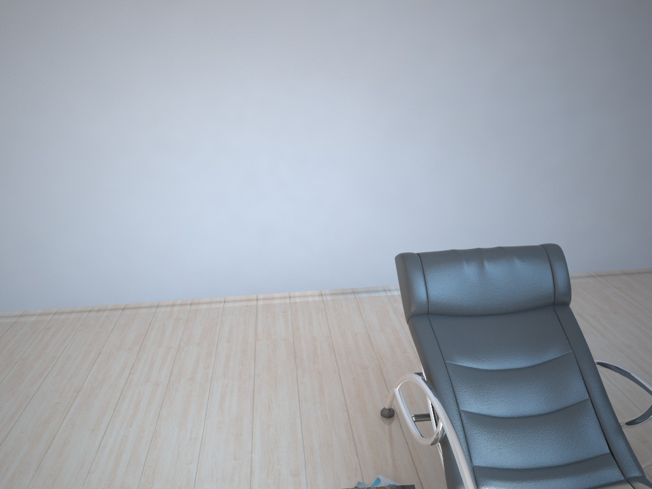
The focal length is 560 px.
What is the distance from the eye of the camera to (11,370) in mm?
3480

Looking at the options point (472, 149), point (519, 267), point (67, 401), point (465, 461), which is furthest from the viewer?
point (472, 149)

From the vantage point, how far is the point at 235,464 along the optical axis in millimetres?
2633

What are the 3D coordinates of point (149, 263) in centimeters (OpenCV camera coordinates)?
(-130, 14, 416)

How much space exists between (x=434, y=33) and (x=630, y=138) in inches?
67.1

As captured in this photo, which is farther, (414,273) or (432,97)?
(432,97)

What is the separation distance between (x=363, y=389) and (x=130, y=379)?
137 cm

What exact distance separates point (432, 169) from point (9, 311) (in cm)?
329

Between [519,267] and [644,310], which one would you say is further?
[644,310]

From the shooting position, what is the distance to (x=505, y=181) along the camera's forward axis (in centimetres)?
422

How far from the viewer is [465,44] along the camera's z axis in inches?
152

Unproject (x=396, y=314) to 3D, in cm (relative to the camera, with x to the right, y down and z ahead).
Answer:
(51, 50, 403)

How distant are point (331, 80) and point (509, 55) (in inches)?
49.2

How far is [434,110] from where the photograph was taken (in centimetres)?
399

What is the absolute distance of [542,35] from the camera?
3.90m

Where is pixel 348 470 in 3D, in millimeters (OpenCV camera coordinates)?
(103, 1030, 2577)

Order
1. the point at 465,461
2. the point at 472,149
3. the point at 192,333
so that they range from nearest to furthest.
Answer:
the point at 465,461, the point at 192,333, the point at 472,149

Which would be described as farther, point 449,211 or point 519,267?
point 449,211

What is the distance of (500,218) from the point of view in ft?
14.2

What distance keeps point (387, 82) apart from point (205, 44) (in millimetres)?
1246

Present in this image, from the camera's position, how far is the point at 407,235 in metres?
4.29

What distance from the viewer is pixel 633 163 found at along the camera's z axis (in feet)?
14.0

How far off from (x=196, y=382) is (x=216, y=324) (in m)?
0.73
